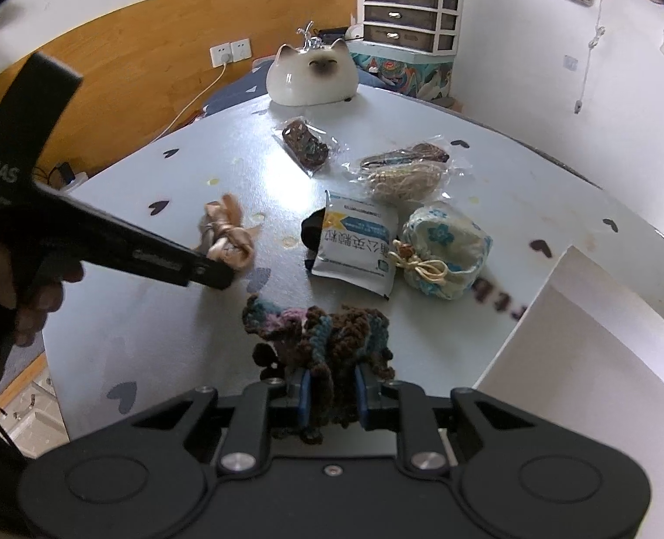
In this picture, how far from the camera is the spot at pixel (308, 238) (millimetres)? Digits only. 272
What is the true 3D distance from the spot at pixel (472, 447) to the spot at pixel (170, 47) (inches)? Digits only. 50.2
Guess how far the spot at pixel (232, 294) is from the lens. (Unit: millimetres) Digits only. 267
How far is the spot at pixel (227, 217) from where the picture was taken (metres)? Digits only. 0.258
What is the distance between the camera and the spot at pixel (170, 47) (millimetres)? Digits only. 829
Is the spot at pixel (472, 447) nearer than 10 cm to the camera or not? Yes.
